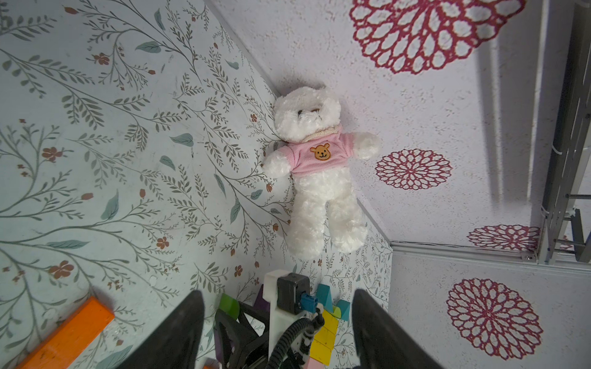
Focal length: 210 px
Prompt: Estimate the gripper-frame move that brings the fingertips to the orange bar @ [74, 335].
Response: 19.1 cm to the left / 11.7 cm down / 4.8 cm forward

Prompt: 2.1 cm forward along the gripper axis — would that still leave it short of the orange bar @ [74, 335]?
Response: yes

